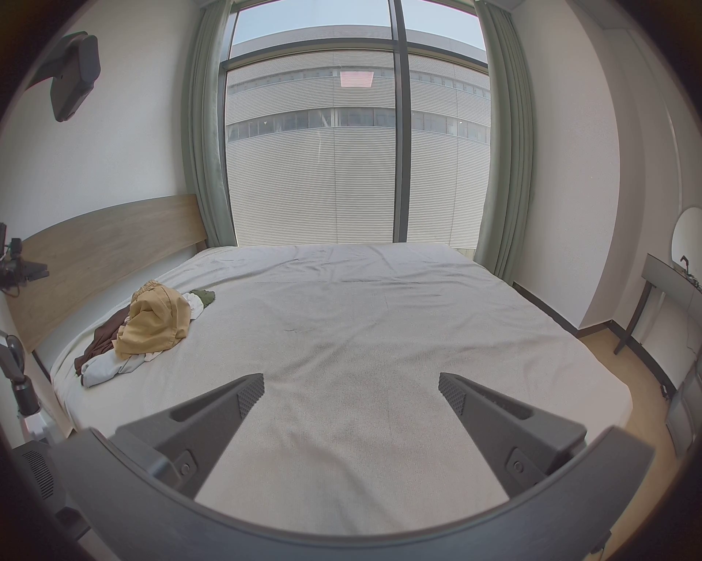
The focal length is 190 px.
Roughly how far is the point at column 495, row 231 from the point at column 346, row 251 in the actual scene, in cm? 117.6 cm or so.
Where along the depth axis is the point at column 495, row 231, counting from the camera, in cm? I'd estimate 123.4 cm.
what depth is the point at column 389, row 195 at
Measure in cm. The point at column 389, row 195 sits about 141.8 cm away.
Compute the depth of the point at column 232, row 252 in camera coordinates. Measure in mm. Approximately 1240 mm.
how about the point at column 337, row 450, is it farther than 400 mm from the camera No.
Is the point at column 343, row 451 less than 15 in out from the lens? Yes.
